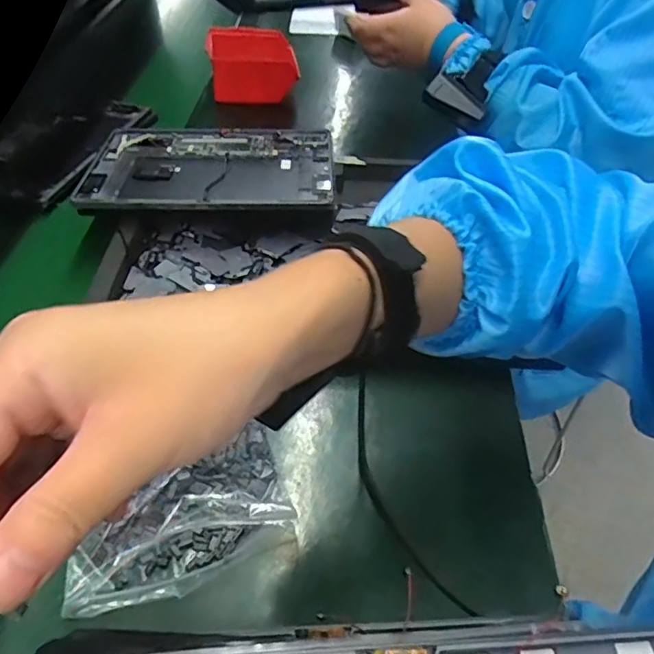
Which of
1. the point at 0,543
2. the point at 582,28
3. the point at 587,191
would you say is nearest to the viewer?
the point at 0,543

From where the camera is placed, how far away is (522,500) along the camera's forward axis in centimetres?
40.6

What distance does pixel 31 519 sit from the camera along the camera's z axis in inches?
5.78

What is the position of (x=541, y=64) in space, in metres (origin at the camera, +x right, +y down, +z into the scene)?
(0.222, -0.272, 0.565)

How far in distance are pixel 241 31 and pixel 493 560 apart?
32.66 inches

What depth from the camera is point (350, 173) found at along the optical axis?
2.156 feet

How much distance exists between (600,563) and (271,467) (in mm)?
941

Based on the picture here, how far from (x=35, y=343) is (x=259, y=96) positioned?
741mm

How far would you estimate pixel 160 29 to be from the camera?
1.342 metres

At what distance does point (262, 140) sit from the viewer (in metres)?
0.628

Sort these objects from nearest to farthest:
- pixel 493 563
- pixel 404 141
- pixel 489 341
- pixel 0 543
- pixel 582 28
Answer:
pixel 0 543, pixel 489 341, pixel 493 563, pixel 582 28, pixel 404 141

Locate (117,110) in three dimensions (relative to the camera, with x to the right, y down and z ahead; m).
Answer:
(-0.303, -0.313, 0.790)

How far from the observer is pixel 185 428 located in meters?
0.160

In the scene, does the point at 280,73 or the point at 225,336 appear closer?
the point at 225,336

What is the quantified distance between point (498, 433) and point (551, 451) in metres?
0.883

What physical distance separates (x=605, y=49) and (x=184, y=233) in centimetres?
43.3

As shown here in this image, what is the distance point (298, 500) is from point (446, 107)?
0.427m

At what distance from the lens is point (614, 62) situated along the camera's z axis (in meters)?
0.485

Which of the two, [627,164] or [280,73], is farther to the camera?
[280,73]

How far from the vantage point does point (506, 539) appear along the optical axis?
0.386m

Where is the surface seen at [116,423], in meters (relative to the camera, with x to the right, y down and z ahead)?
(-0.059, 0.027, 0.154)

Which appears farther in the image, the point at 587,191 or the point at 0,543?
the point at 587,191

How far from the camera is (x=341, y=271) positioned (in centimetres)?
20.3
